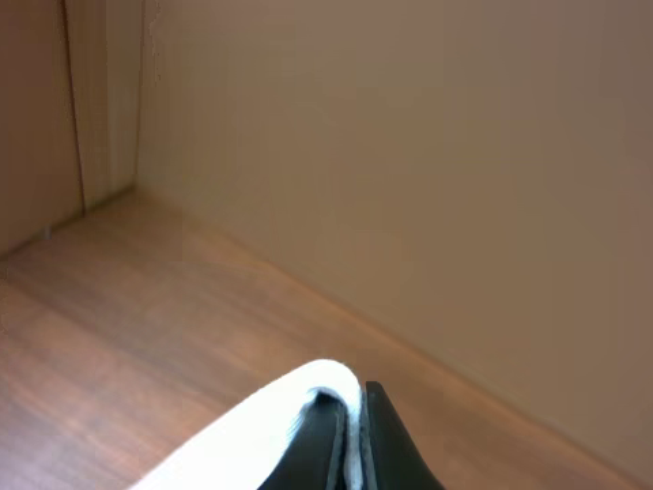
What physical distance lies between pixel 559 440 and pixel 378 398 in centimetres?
76.4

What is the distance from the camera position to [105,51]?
611mm

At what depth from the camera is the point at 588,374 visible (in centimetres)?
60.1

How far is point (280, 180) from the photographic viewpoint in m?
0.657

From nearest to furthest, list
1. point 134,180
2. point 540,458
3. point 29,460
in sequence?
point 29,460
point 540,458
point 134,180

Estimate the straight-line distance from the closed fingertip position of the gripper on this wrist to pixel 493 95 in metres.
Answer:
0.450

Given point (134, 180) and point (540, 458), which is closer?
point (540, 458)

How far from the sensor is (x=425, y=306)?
0.667 metres

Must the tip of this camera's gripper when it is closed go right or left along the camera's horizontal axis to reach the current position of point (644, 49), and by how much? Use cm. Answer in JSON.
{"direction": "right", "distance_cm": 28.4}

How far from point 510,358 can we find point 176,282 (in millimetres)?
523

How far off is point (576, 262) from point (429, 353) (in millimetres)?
290

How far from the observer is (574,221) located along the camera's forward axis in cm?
49.1

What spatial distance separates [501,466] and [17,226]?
766 millimetres

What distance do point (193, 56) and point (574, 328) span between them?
0.632 meters

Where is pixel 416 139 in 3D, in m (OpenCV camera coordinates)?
(0.110, -0.127, 0.528)

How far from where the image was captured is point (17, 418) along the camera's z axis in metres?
0.501

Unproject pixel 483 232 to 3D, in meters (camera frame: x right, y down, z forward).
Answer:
(0.202, -0.016, 0.553)

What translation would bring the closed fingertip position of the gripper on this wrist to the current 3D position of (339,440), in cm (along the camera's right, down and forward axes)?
(-0.4, -0.3, -2.4)

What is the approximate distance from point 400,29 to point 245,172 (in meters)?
0.315

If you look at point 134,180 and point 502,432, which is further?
point 134,180

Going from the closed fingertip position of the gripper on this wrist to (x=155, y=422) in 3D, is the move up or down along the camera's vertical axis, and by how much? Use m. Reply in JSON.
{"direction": "down", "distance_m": 0.177}

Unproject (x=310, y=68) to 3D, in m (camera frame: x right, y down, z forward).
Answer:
(-0.018, -0.215, 0.542)

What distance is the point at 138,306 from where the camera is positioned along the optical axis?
643mm

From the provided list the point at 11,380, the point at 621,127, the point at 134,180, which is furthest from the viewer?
the point at 134,180

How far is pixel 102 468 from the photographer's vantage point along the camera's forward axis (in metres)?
0.488

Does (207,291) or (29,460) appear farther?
(207,291)

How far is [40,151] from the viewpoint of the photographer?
60.8 cm
